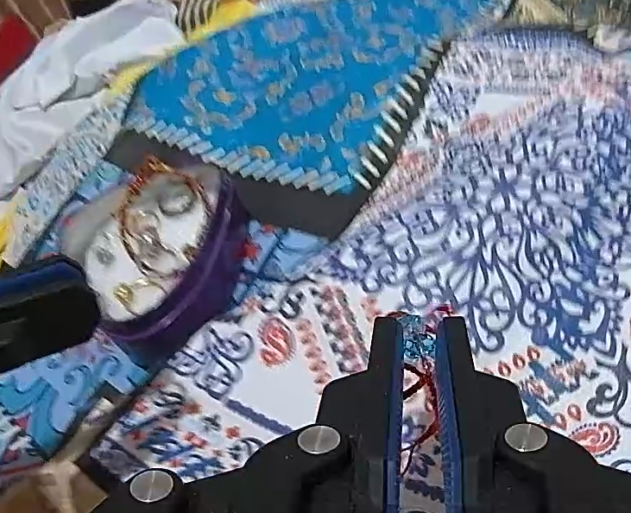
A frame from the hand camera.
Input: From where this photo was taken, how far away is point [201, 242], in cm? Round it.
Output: 24 cm.
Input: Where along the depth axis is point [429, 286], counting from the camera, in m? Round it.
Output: 0.18 m.
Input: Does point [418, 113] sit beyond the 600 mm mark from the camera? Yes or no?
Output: No.
